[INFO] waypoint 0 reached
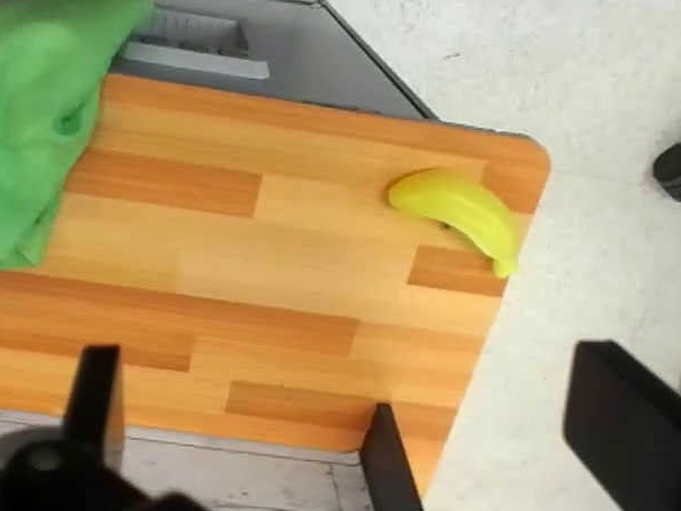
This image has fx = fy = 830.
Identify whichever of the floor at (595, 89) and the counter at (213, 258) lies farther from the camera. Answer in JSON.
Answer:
{"result": "floor"}
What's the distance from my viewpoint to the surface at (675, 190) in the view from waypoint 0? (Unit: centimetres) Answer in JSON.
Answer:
{"result_cm": 133.2}
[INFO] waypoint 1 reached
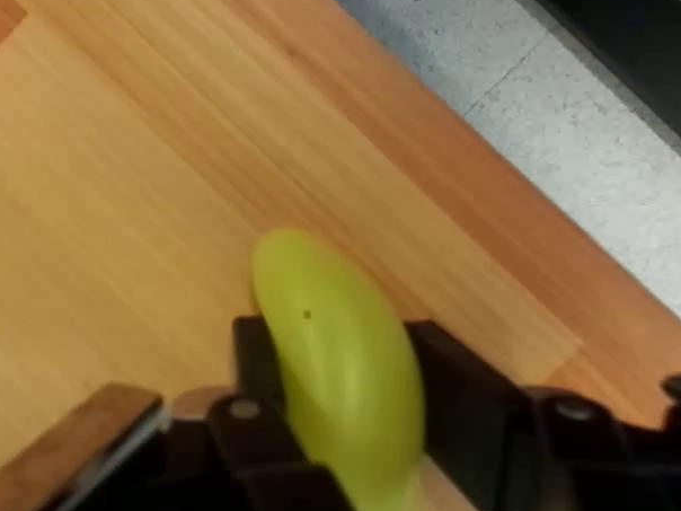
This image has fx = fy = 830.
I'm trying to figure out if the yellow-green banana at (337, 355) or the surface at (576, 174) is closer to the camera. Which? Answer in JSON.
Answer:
{"result": "yellow-green banana at (337, 355)"}
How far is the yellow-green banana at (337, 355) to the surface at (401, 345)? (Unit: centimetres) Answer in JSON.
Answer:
{"result_cm": 1.5}
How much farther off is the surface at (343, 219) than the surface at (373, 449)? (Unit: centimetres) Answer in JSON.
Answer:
{"result_cm": 3.5}
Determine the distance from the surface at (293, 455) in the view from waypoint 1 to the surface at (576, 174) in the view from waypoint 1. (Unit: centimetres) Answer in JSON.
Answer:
{"result_cm": 75.4}
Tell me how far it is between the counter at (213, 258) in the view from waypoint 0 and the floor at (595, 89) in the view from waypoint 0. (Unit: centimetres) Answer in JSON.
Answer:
{"result_cm": 89.7}
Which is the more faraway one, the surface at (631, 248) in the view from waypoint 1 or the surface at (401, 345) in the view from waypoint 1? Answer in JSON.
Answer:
{"result": "surface at (631, 248) in the view from waypoint 1"}
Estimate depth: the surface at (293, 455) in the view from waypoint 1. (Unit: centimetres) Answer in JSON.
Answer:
{"result_cm": 10.9}
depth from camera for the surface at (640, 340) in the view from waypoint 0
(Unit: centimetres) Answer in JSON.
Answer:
{"result_cm": 150.2}
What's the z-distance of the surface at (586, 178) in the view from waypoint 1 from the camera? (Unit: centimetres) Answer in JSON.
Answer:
{"result_cm": 82.2}
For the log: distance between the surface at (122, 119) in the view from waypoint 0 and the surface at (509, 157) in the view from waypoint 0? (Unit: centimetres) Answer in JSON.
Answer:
{"result_cm": 23.6}
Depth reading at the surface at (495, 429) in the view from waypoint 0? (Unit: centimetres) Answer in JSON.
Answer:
{"result_cm": 154.2}
